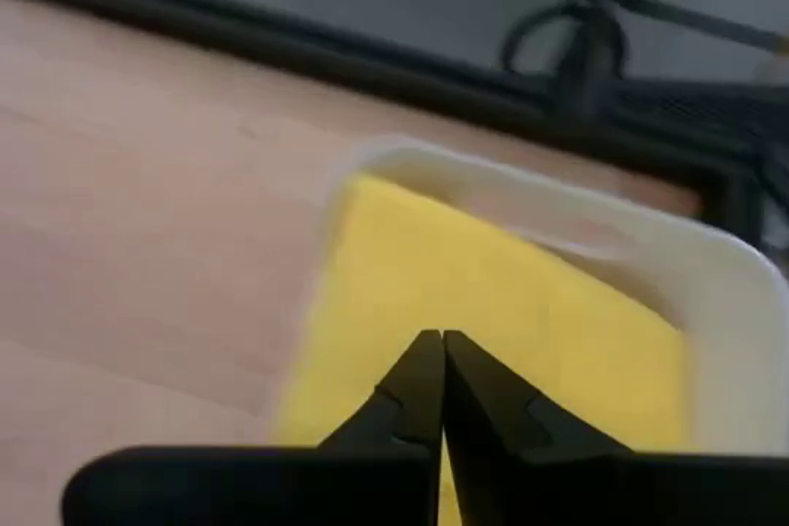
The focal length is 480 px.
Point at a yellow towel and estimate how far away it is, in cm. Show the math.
Location: (424, 269)
Edge pixels: (315, 309), (657, 315)
Span in pixels = √((657 - 315)² + (315 - 309)²) = 342 px
Physical span ≈ 11.1 cm
Depth = focal length · physical span / span in pixels = 480 · 11.1 / 342 = 15.6 cm
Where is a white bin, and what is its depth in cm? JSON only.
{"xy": [684, 268], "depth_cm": 14.8}
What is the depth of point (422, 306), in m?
0.144
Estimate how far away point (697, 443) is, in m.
0.148
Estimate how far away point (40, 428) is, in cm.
18.1
